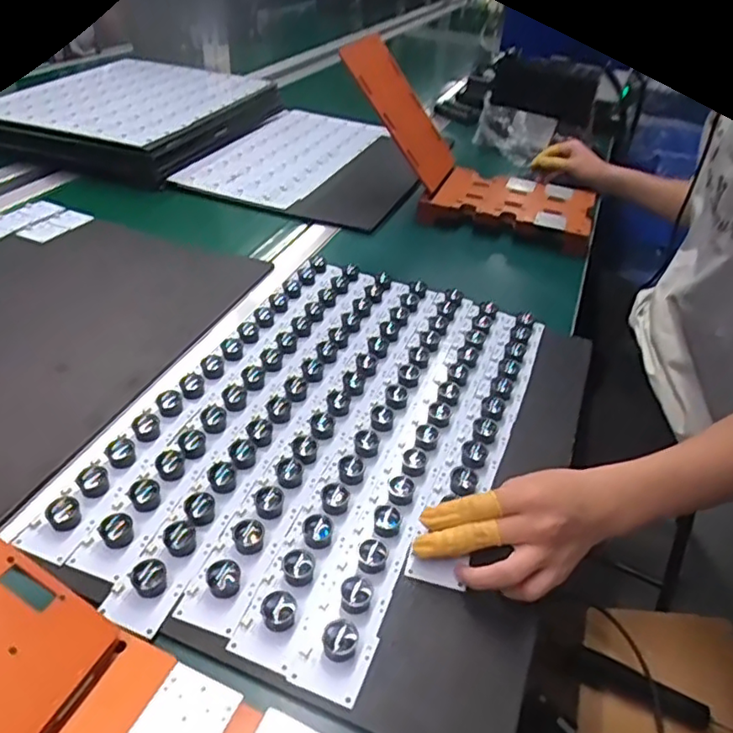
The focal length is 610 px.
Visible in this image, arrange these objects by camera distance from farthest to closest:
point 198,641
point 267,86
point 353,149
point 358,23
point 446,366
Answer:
1. point 358,23
2. point 267,86
3. point 353,149
4. point 446,366
5. point 198,641

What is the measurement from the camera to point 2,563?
13.50 inches

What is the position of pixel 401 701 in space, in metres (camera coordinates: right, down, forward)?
(0.021, 0.204, 0.374)

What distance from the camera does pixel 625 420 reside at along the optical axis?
0.964 metres

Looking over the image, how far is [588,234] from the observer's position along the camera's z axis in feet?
2.837

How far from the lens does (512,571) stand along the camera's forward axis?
40.8 centimetres

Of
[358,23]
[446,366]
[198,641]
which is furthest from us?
[358,23]

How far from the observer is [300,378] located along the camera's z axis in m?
0.594

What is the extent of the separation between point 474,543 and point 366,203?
2.872 ft

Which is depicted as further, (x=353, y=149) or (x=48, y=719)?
(x=353, y=149)

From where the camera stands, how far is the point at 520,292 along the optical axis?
85.3 cm

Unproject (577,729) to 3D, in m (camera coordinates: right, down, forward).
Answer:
(0.295, 0.508, 0.860)

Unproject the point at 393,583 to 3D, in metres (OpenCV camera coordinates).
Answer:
(0.019, 0.154, 0.435)

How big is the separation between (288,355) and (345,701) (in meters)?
0.342

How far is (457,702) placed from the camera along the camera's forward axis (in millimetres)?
377

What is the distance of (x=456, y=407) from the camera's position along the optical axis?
58.1 centimetres

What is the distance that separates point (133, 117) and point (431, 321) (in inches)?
26.95

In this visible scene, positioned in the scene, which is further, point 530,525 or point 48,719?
point 530,525

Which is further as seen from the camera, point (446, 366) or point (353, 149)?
point (353, 149)

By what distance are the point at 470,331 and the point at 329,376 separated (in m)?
0.172

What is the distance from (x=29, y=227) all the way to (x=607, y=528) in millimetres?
769

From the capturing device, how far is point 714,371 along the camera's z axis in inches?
32.53

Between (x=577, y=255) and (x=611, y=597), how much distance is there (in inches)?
27.98
